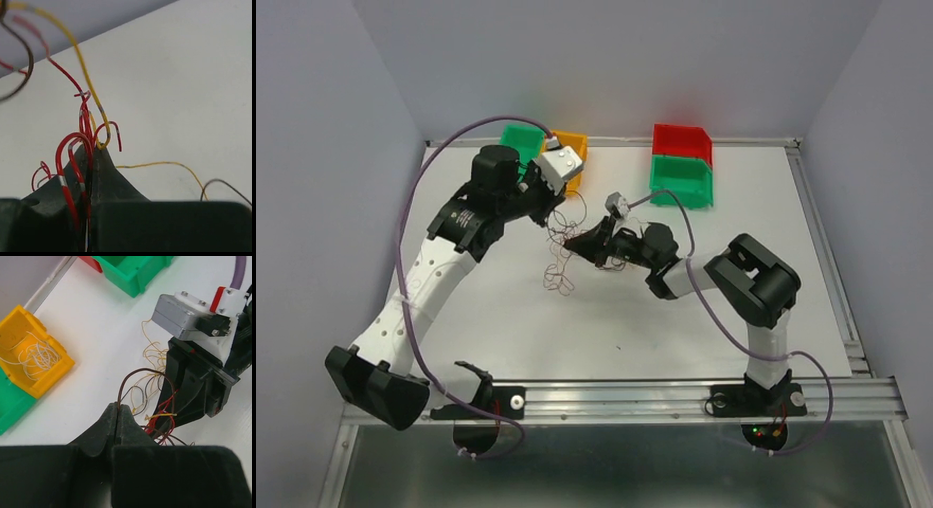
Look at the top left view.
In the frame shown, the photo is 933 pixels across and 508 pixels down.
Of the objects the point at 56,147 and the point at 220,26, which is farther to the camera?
the point at 220,26

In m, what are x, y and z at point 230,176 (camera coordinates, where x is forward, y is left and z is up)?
(0.285, -0.103, -0.050)

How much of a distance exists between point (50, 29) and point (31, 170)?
33.4 centimetres

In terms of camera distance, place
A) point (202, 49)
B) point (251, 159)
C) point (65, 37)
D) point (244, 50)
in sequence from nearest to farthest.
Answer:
point (251, 159)
point (244, 50)
point (202, 49)
point (65, 37)

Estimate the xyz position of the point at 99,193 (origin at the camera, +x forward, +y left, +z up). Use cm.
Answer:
(8.1, 0.8, -2.0)

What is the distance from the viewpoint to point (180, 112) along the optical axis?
0.36 meters

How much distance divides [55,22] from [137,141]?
354 millimetres

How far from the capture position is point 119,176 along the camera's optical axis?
9.7 centimetres

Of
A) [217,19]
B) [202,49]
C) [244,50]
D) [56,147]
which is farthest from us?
[217,19]

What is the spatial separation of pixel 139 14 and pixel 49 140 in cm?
36.7

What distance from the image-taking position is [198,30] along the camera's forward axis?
487 millimetres

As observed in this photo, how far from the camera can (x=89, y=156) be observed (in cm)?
11.9

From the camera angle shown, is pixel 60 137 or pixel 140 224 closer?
pixel 140 224

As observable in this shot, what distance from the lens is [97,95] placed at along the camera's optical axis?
1.429 feet

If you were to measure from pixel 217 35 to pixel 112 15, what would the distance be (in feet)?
0.77

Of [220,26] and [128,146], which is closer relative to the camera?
[128,146]

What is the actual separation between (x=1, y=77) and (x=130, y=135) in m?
0.40

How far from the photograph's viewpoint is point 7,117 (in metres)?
0.46

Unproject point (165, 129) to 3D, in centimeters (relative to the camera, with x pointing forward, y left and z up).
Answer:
(35.1, -4.9, -0.4)

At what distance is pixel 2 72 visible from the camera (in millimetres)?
594

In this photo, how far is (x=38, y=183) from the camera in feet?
1.12

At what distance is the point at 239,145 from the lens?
12.08 inches

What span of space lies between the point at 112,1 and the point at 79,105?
26.8cm
